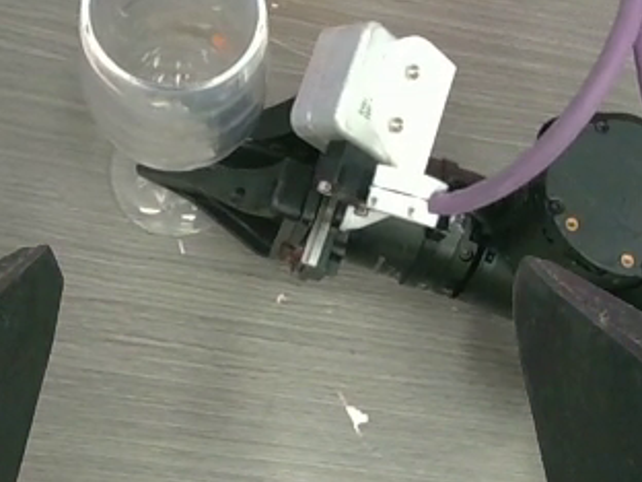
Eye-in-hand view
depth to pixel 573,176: 0.278 m.
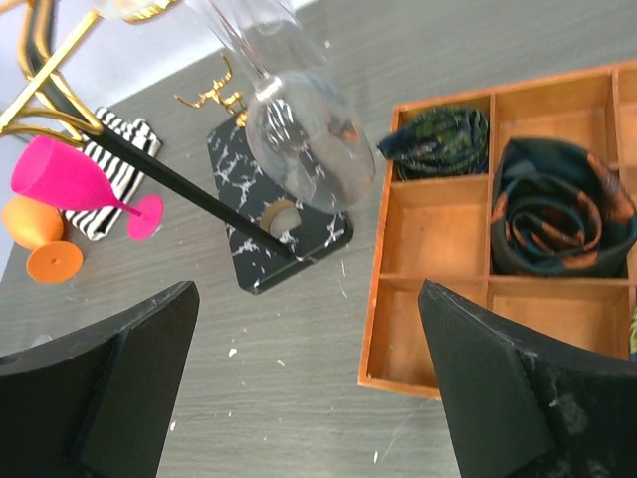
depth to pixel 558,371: 0.067 m.
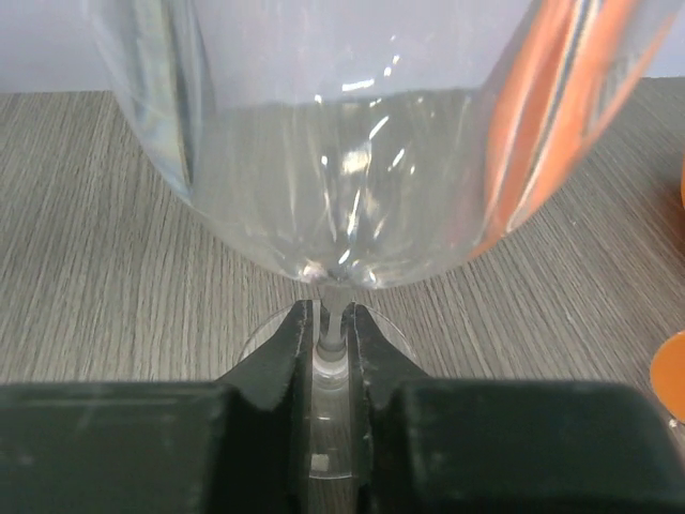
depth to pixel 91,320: 0.164 m.
